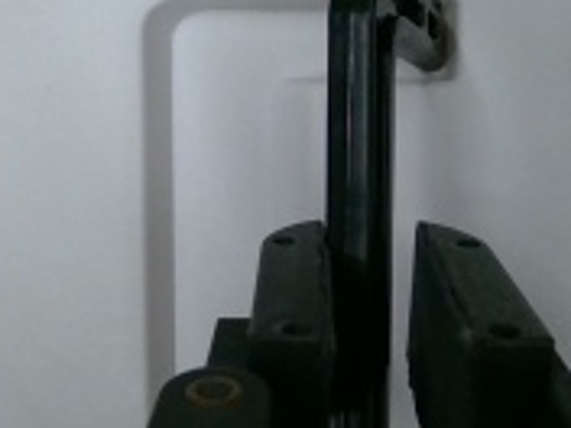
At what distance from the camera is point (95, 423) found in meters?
0.14

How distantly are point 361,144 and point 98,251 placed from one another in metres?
0.07

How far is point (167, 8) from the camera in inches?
5.28

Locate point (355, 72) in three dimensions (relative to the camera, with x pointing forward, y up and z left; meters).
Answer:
(0.085, 0.017, -0.008)

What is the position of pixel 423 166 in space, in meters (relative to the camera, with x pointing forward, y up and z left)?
(0.137, 0.009, -0.027)

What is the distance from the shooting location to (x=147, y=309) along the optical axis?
0.458 ft

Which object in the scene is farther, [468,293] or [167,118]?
[167,118]

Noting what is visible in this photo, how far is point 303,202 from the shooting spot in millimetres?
134

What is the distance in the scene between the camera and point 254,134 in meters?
0.14

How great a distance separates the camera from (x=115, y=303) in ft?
0.46

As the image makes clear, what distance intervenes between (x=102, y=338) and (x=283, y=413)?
0.08 metres

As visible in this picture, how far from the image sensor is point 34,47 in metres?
0.14

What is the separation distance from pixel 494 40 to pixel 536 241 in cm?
4.0

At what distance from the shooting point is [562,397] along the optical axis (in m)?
0.07

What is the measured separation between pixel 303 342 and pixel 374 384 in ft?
0.07

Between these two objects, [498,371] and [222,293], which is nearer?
[498,371]

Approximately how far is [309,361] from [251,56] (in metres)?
0.08

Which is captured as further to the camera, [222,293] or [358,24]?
[222,293]

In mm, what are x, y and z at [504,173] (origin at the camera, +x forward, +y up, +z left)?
(136, 8, -43)

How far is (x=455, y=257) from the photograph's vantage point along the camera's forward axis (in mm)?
90

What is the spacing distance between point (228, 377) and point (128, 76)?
82 millimetres
